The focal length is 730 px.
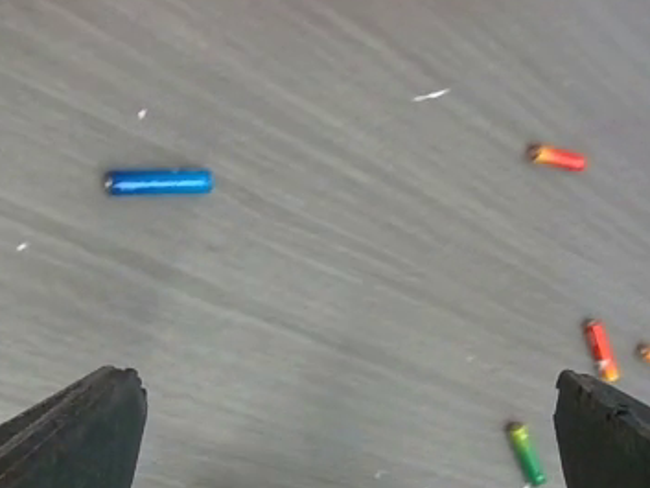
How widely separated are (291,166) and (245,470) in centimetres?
14.2

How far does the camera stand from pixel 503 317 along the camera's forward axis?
0.416 metres

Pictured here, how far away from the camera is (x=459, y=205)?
40.0 cm

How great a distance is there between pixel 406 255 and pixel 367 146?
60mm

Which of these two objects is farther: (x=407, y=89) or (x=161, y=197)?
(x=407, y=89)

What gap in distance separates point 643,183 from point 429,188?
19.4cm

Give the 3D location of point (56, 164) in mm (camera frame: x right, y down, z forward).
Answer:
(-104, -30, 289)

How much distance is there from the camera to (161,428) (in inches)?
12.06

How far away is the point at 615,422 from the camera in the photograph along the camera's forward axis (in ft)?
0.367

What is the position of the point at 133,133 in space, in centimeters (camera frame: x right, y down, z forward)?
(-7.8, -4.5, 30.6)

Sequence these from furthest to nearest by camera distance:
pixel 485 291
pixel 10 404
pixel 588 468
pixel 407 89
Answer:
pixel 485 291, pixel 407 89, pixel 10 404, pixel 588 468

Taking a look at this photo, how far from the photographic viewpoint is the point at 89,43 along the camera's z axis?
298 millimetres

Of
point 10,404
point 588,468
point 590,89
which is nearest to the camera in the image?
point 588,468

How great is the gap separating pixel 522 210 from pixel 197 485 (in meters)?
0.241

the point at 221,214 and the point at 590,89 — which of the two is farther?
the point at 590,89

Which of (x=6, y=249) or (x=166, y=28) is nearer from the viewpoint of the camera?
(x=6, y=249)

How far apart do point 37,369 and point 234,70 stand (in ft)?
0.499

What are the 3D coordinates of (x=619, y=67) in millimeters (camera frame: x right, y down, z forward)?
(197, -118, 480)

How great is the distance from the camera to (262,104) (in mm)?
338

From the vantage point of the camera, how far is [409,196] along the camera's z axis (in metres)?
0.382

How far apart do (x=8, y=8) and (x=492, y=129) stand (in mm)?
253

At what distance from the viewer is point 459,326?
397 mm

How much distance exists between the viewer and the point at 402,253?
1.239ft
